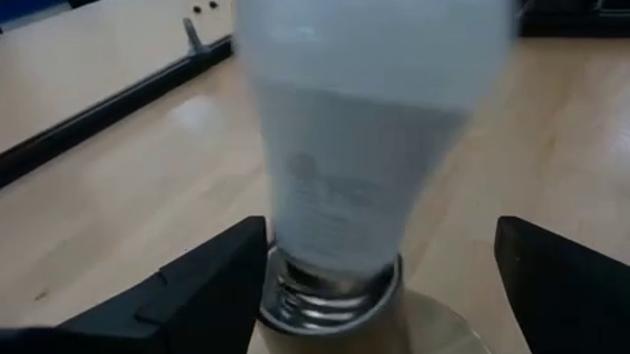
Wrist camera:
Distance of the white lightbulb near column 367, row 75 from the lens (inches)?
2.9 inches
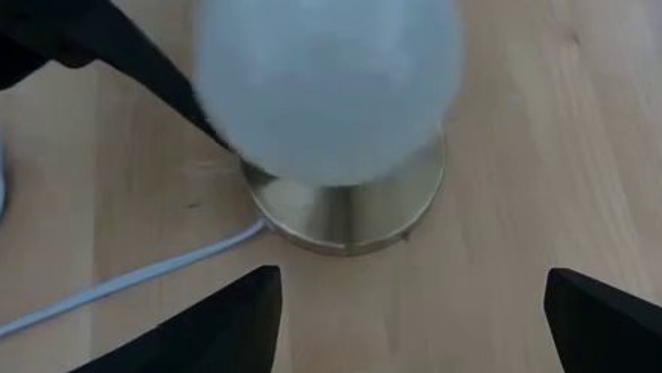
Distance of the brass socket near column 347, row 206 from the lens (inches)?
9.1 inches
